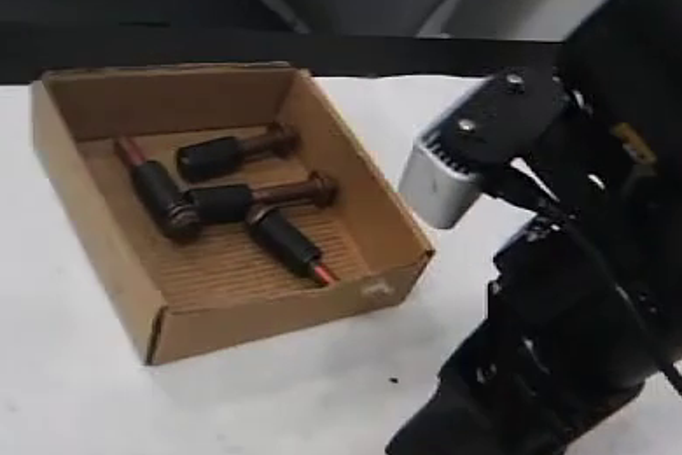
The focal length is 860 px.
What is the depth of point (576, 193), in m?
0.271
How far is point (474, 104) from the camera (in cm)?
26.9
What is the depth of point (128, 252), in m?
0.366
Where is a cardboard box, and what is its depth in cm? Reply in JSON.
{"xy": [142, 104], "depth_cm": 46.8}
